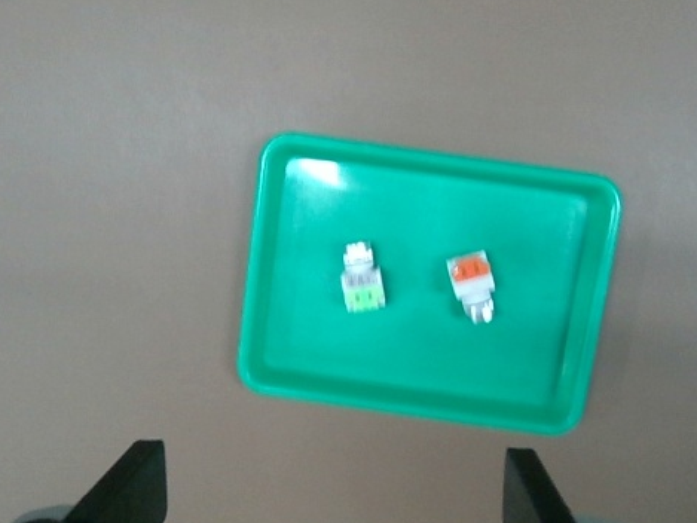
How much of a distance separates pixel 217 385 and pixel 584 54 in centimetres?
48.1

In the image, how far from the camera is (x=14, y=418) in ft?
2.007

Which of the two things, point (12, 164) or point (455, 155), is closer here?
point (455, 155)

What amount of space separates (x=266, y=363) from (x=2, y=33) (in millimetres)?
406

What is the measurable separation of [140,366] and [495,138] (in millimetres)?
420

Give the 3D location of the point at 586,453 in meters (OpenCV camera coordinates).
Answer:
(0.244, 0.197, 0.577)

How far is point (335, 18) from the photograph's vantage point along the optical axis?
1.762 feet

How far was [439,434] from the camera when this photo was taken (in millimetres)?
585

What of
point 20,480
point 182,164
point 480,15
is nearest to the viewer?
point 480,15

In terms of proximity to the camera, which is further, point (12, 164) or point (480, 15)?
point (12, 164)

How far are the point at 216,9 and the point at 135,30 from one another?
79 millimetres

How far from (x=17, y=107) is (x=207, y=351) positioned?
0.984 feet

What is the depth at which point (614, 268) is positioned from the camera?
1.806 ft

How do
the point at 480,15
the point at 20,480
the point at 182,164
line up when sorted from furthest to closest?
the point at 20,480 → the point at 182,164 → the point at 480,15

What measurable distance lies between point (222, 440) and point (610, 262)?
16.69 inches

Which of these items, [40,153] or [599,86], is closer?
[599,86]

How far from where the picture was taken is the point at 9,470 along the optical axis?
620mm

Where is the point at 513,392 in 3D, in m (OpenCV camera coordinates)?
(0.166, 0.132, 0.572)

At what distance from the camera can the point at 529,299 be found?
22.02 inches

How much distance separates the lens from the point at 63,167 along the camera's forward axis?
57.3 cm

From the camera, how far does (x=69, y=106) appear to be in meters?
0.564

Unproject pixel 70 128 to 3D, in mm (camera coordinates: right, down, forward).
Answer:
(-269, -129, 567)

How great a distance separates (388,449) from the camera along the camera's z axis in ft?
1.936
